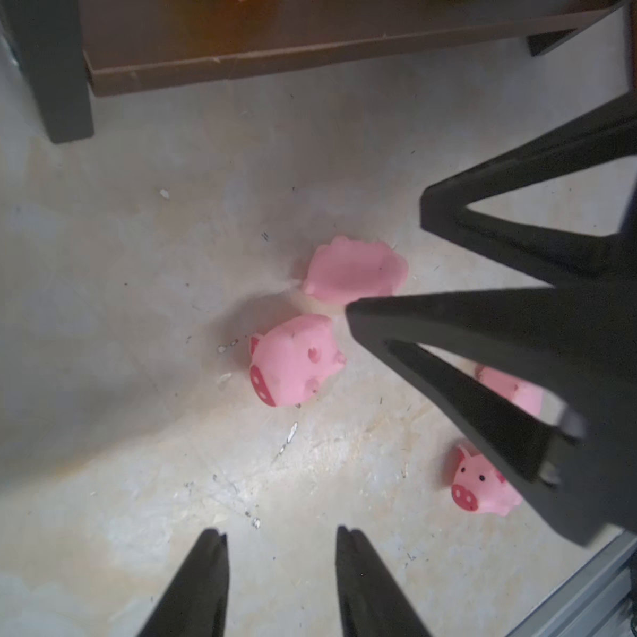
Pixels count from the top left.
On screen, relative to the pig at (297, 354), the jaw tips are lower.
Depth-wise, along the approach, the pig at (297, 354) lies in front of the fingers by 0.06m.
